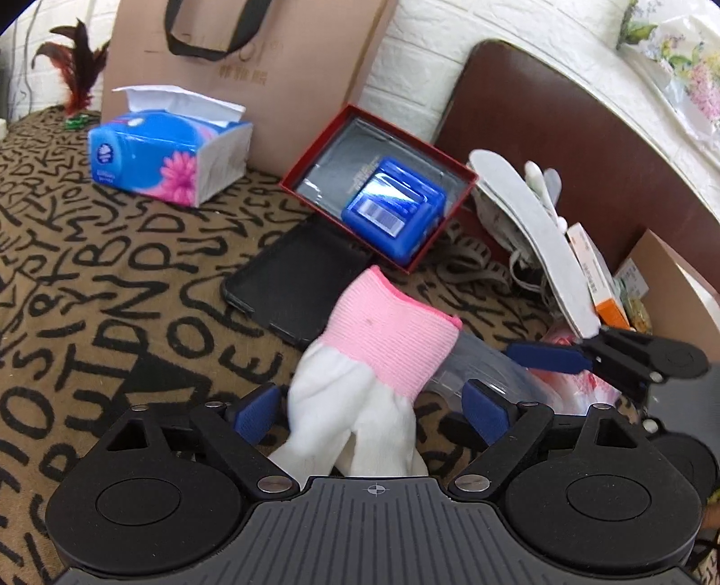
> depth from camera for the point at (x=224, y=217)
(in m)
0.248 m.
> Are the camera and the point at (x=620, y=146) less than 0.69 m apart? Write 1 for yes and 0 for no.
1
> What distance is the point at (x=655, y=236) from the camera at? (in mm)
382 mm.
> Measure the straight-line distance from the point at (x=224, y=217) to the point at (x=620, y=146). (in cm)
50.9 cm.
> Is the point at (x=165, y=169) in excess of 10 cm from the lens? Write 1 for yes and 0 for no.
1
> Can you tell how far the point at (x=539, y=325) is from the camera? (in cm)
29.1 cm.
